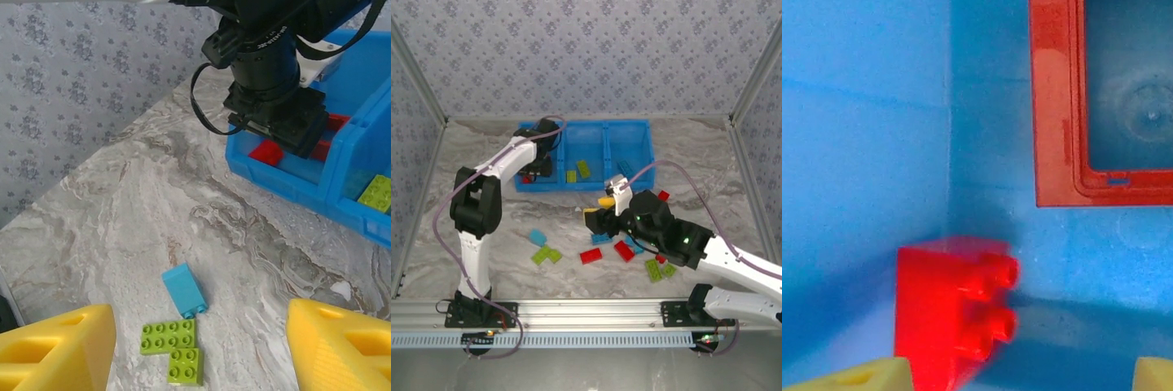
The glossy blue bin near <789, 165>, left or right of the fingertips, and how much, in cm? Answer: left 4.2
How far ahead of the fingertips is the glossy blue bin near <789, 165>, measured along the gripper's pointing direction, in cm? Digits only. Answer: 0.8
